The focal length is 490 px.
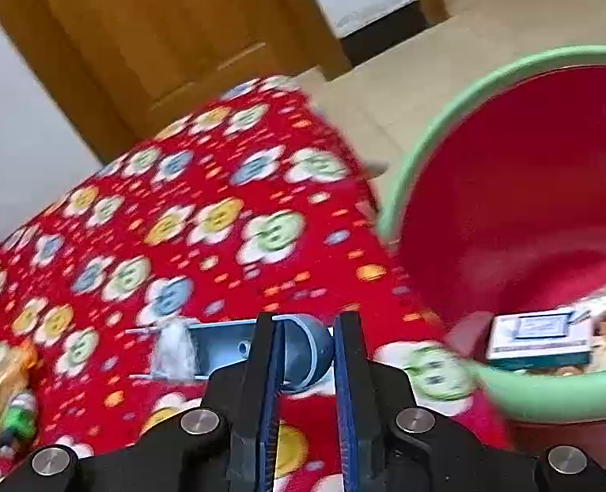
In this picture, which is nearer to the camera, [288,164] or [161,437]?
[161,437]

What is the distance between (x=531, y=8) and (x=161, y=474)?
185.0cm

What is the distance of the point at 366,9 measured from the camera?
5.244ft

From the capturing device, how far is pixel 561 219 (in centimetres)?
36.5

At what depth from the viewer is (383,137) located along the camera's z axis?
1340 mm

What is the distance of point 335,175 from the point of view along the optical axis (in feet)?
0.93

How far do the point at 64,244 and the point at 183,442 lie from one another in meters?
0.39

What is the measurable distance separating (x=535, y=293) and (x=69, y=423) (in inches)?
15.26

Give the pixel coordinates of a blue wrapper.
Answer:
(243, 350)

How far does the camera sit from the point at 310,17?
1.57 meters

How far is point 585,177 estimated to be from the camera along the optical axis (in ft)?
1.09

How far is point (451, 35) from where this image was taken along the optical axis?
157.9 cm

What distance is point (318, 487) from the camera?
0.16 metres

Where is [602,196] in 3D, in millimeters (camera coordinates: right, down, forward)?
(239, -35, 337)

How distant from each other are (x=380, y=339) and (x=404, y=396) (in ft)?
0.34

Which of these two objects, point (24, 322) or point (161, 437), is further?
point (24, 322)

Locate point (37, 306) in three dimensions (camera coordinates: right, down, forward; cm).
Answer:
(-21.1, 5.2, 34.8)

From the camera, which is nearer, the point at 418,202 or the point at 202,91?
the point at 418,202
